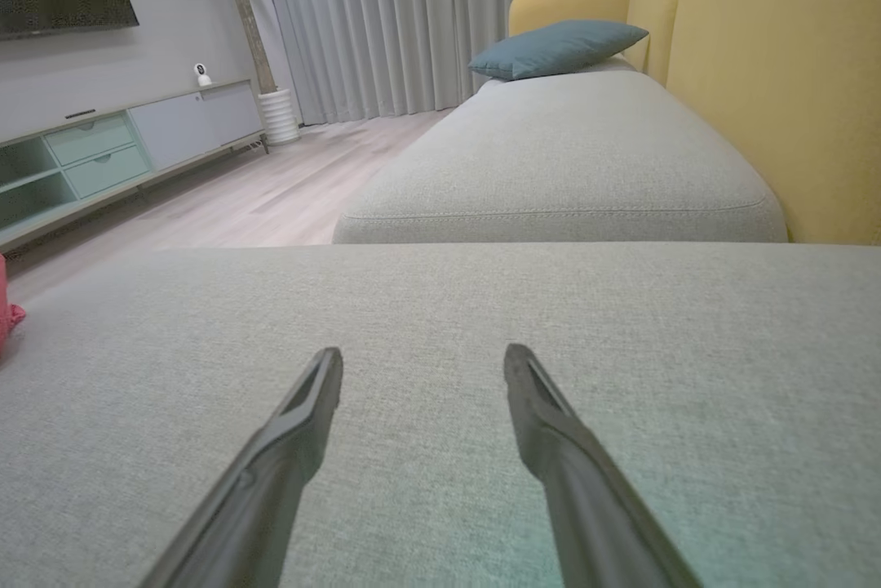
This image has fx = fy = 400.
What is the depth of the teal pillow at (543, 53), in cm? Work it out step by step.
Real size ≈ 52.5 cm
Edges: (480, 73), (634, 26)
Apparent size = sqrt((634 - 480)^2 + (73 - 26)^2) = 161 px
Distance from the camera = focal length * real size / apparent size = 400 * 52.5 / 161 = 130.4 cm
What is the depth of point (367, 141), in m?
2.718
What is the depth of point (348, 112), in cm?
364.5
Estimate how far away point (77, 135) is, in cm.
177.3
